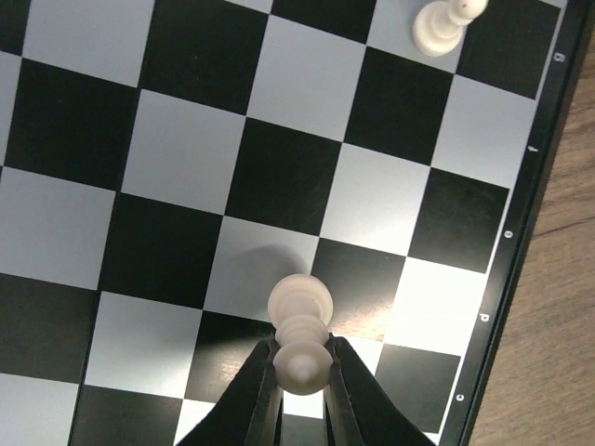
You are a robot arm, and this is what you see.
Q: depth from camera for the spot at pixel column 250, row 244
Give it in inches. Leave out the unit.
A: 4.6
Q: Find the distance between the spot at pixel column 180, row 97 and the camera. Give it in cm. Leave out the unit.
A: 10.9
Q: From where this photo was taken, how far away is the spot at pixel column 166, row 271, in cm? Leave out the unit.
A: 11.5
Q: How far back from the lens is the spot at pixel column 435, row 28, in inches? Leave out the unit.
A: 4.3
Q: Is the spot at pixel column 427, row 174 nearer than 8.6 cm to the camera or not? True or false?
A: False
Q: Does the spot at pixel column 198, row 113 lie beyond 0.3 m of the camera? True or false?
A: False
